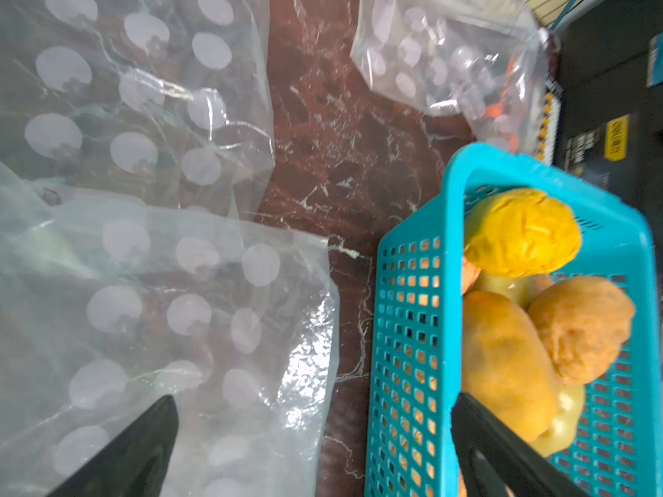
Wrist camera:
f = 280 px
farther one between the spot at 558,160 and the spot at 173,287 = spot at 558,160
depth reading for the spot at 162,412 (centimeters) = 8.3
greater camera distance (the spot at 31,320, the spot at 579,336) = spot at 579,336
sensor-to-spot at 308,331 distance (centimeters) = 21.7
